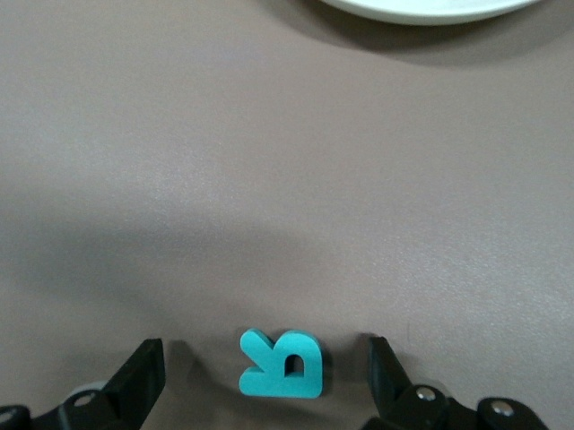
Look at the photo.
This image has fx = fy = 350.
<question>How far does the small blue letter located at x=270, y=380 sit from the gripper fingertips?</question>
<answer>The small blue letter located at x=270, y=380 is 0.9 inches away.</answer>
